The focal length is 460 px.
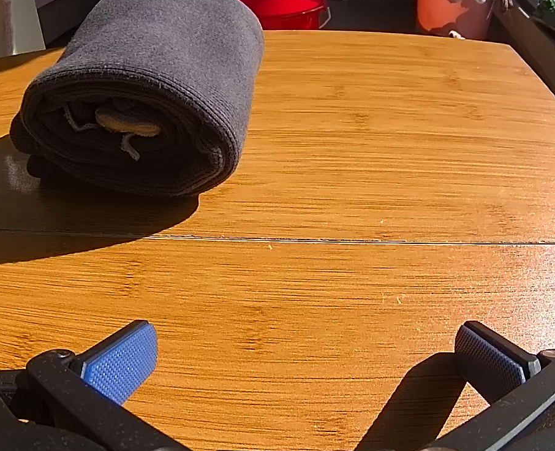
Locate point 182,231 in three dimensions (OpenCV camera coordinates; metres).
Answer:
(-0.043, 0.003, 0.204)

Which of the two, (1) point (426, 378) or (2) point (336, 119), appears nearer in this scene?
(1) point (426, 378)

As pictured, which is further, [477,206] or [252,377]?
[477,206]

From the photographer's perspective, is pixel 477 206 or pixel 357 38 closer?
pixel 477 206

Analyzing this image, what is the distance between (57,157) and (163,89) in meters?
0.076

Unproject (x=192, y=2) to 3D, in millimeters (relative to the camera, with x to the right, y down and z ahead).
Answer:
(-46, -117, 222)

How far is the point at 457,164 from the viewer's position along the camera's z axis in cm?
23.6

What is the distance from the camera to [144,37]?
19.2cm

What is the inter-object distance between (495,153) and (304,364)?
173mm

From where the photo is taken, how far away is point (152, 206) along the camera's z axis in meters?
0.219

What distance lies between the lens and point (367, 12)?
211.9 centimetres

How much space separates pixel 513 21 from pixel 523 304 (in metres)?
2.094

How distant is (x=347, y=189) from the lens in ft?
0.729

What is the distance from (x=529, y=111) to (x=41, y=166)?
315mm

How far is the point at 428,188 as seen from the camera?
22.1 centimetres

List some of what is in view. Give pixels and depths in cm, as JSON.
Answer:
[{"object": "folded dark garment", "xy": [153, 89], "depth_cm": 17.6}]

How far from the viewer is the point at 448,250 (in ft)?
0.619

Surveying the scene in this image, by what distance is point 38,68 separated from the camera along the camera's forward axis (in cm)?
38.5
